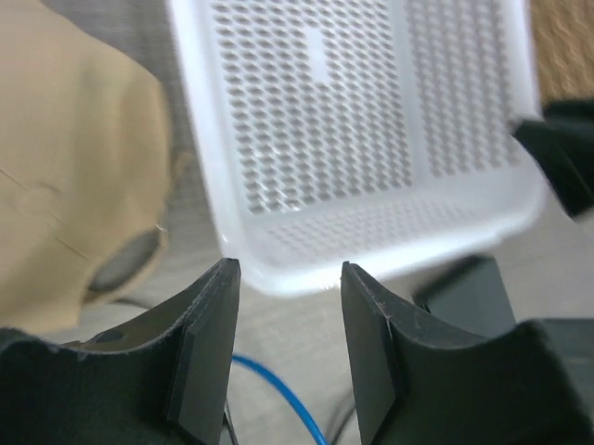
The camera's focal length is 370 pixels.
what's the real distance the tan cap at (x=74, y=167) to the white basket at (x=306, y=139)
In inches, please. The distance is about 7.3 in.
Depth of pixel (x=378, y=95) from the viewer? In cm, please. 33.9 cm or so.
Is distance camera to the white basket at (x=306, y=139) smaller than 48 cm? Yep
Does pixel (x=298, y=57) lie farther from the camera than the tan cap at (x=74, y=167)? Yep
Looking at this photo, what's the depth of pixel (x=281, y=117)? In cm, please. Estimated at 30.1 cm.
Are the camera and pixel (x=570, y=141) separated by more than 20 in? Nope
